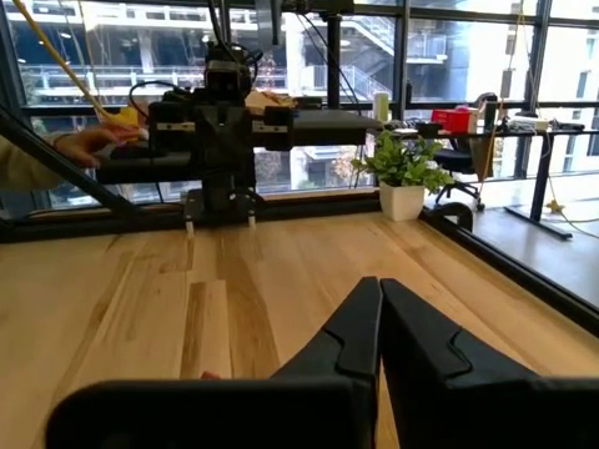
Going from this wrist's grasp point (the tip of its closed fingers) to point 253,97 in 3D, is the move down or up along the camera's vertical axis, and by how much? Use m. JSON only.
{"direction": "up", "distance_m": 0.203}

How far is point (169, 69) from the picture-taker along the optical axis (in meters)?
3.52

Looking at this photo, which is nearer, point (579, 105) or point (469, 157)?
point (469, 157)

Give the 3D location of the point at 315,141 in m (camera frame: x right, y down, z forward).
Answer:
(0.045, -0.222, 1.092)

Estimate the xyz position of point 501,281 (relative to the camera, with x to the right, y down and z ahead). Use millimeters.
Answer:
(270, 76, 517)

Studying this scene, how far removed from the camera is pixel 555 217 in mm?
3359

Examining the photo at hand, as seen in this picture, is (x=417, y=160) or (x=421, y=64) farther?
(x=421, y=64)

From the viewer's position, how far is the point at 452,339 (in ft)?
0.22

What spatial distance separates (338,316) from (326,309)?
397 mm

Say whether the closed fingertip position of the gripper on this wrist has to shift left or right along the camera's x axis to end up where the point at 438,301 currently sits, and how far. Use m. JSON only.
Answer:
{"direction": "right", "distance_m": 0.146}

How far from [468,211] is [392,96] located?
3328 mm

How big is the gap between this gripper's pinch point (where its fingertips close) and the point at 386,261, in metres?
0.50

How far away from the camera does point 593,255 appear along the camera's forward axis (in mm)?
2645

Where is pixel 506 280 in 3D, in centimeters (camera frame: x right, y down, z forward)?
(27.9, 7.5, 52.0)

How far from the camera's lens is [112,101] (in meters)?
3.56

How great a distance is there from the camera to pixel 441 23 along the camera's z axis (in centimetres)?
386.1

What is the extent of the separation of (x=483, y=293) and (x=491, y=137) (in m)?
2.62

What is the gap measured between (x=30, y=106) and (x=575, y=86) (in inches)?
212.67

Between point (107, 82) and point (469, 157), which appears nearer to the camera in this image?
point (469, 157)

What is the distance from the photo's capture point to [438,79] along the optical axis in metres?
4.07

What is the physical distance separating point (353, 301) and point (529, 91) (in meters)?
5.10

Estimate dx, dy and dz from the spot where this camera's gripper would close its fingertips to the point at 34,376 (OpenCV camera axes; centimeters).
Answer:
(-25.5, 11.5, 27.5)

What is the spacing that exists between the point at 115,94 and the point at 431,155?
3458 mm

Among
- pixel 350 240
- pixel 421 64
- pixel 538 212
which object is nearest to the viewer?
pixel 350 240

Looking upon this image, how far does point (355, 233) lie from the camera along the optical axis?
701mm

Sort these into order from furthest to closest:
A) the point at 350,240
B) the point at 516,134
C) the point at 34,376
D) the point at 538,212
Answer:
the point at 538,212 > the point at 516,134 > the point at 350,240 > the point at 34,376

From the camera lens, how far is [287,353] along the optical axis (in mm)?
396
